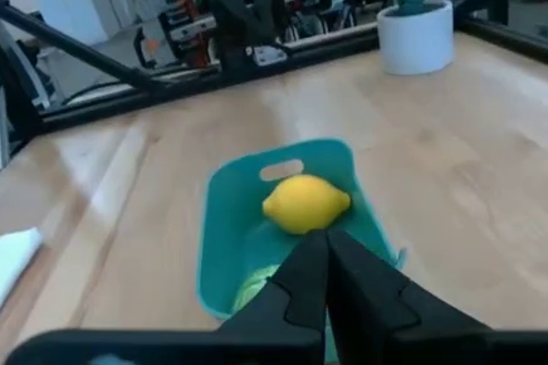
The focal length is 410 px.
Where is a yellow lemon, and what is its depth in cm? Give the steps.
Position in the image: (304, 204)
Endpoints: (278, 183), (331, 223)
Size in the image = sqrt((331 - 278)**2 + (223 - 183)**2) = 66 px
Physical size ~ 4.5 cm
Distance from the camera = focal length * physical size / size in the image = 410 * 4.5 / 66 = 28.0 cm
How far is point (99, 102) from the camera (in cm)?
64.2
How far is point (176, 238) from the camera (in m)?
0.321
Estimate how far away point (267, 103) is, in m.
0.530
